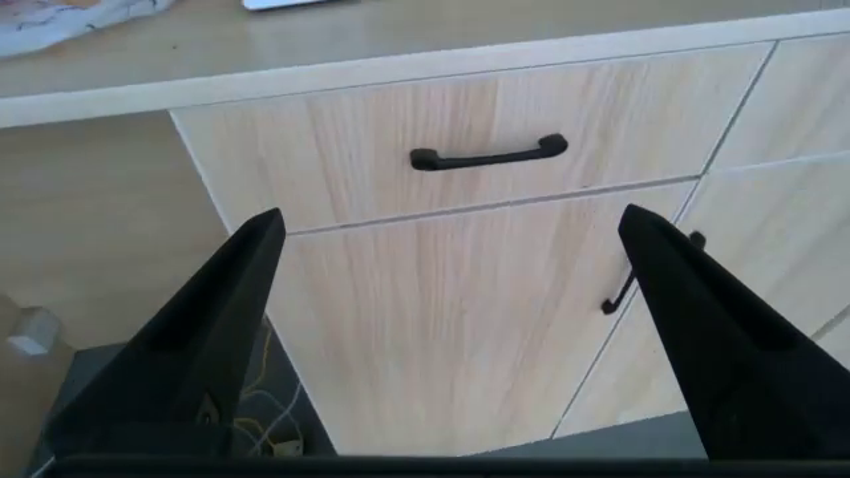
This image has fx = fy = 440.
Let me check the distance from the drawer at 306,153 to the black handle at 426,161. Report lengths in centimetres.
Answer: Around 9.4 cm, point to point.
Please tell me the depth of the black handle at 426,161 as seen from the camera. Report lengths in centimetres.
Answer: Roughly 35.0 cm from the viewpoint.
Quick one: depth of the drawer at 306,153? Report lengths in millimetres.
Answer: I'd say 326 mm.
